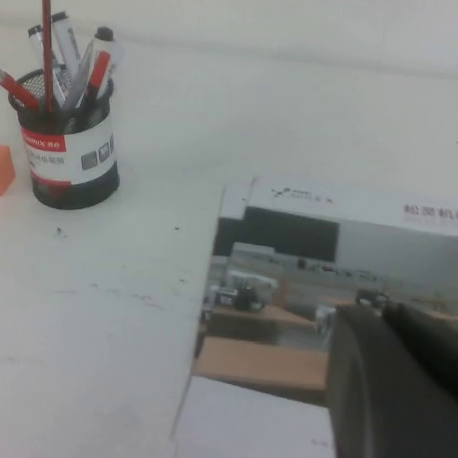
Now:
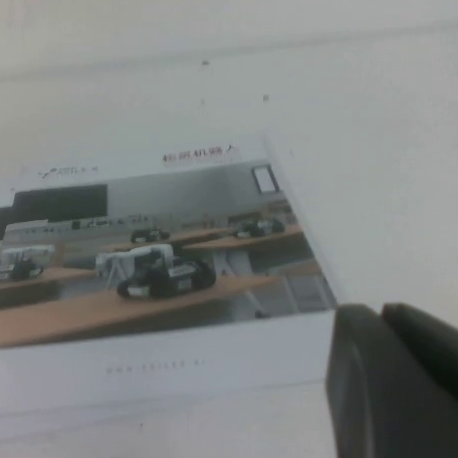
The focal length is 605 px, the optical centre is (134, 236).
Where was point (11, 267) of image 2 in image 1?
[235, 293]
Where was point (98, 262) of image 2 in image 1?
[319, 315]
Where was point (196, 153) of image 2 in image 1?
[441, 212]
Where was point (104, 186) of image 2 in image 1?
[337, 225]
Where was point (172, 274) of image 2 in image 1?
hidden
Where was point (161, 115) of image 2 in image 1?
[410, 151]
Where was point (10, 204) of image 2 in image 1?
[239, 217]
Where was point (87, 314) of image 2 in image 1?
[301, 372]
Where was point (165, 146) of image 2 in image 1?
[408, 193]
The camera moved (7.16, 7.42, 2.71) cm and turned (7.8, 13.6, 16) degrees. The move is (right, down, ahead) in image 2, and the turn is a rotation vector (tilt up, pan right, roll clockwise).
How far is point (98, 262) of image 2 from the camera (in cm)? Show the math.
Same point in image 1: (319, 315)
Lens distortion: small
Corrected for the turn = (319, 315) rotated by (-7.8, -13.6, -16) degrees = (199, 361)
Disparity in x = 199 - 98 = 101 px
Pixels from centre = 199 - 134 = 65 px
Depth = (focal length * move right - pixels from centre * move ahead) / disparity = (605 * 7.16 - 65 * 2.71) / 101 = (4331.8 - 176.15) / 101 = 4155.65 / 101 = 41.1 cm
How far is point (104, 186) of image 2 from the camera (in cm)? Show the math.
Same point in image 1: (337, 225)
Lens distortion: small
Corrected for the turn = (337, 225) rotated by (-7.8, -13.6, -16) degrees = (189, 272)
Disparity in y = 272 - 186 = 86 px
Pixels from centre = 272 - 236 = 36 px
Depth = (focal length * move down - pixels from centre * move ahead) / disparity = (605 * 7.42 - 36 * 2.71) / 86 = (4489.1 - 97.56) / 86 = 4391.54 / 86 = 51.1 cm
